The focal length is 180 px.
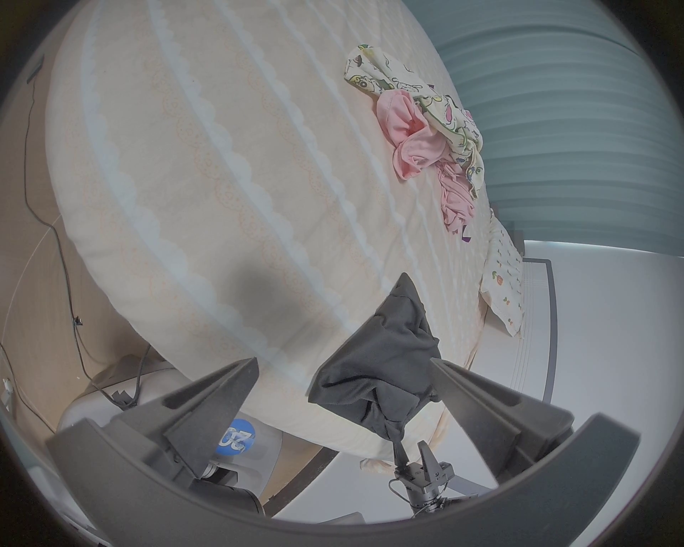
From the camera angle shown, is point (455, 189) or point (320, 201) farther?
point (455, 189)

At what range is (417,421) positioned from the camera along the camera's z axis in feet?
1.35

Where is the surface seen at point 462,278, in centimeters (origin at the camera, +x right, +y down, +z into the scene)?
(37.8, 1.5, 51.7)

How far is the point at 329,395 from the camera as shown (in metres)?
0.17

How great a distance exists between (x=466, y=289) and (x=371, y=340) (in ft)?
1.77

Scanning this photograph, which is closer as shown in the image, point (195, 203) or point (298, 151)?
point (195, 203)

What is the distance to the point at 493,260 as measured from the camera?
0.76 m

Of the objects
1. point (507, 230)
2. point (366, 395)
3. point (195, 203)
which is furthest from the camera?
point (507, 230)

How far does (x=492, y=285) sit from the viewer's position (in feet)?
2.29

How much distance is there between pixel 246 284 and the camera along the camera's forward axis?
0.13 m

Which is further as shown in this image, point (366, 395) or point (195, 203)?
point (366, 395)

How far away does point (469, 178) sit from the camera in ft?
1.08

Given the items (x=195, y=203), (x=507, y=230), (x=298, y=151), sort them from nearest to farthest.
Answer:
(x=195, y=203), (x=298, y=151), (x=507, y=230)

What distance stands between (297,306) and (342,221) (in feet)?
0.32

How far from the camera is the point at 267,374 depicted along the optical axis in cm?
14.5

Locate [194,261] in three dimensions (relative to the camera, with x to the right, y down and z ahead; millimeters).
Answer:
(-99, -8, 104)

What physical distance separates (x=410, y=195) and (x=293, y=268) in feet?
0.75

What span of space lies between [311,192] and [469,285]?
658mm

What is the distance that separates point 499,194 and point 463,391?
5.876 feet

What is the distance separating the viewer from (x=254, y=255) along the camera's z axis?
0.13m

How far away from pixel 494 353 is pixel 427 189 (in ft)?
2.99

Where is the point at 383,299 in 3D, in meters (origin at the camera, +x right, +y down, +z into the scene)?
(0.057, 0.035, 0.247)

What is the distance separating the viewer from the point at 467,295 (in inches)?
22.51
